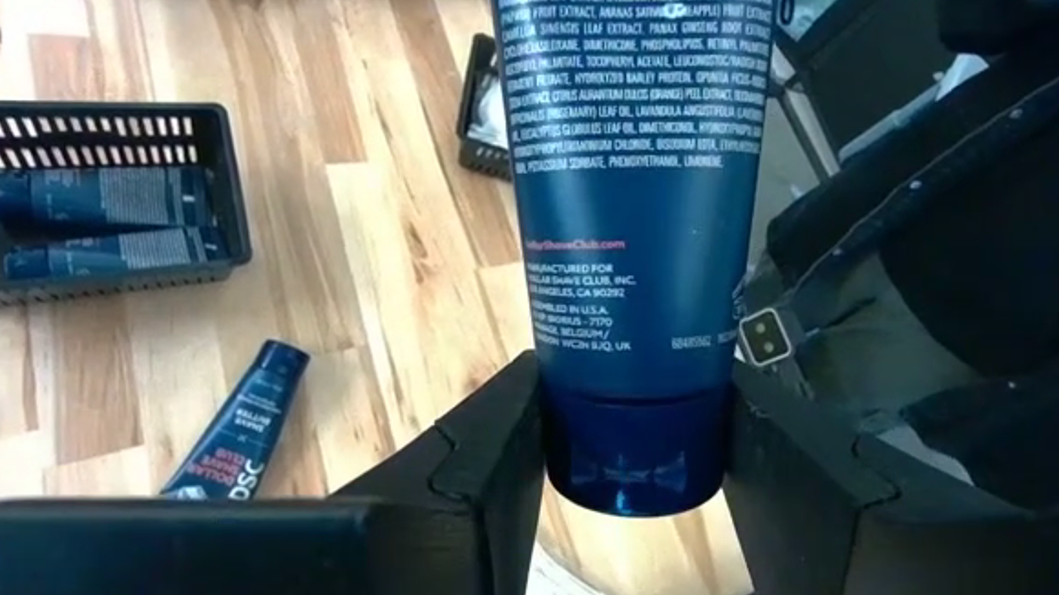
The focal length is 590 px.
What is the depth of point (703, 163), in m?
0.079
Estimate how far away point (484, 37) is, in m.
0.491
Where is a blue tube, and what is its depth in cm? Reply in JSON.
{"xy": [126, 198], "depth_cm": 36.1}
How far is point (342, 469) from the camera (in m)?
0.368
